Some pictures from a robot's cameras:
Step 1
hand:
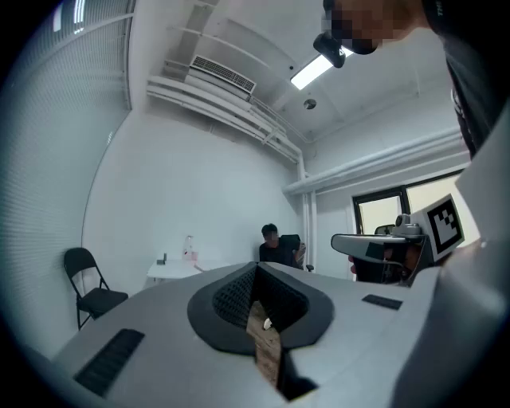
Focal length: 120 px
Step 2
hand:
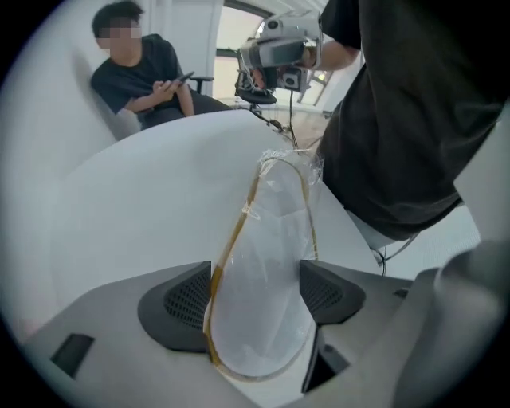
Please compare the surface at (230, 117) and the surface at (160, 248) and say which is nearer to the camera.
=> The surface at (160, 248).
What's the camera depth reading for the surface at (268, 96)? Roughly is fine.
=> Around 1.4 meters.
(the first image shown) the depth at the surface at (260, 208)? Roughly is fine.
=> Around 2.2 meters.
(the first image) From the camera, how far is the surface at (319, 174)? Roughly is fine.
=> Around 1.9 meters.
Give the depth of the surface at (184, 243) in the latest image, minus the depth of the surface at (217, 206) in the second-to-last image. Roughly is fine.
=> -1.6 meters.
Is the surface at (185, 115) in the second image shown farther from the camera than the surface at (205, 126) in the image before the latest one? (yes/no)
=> No.
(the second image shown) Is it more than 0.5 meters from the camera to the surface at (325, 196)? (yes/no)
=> No.
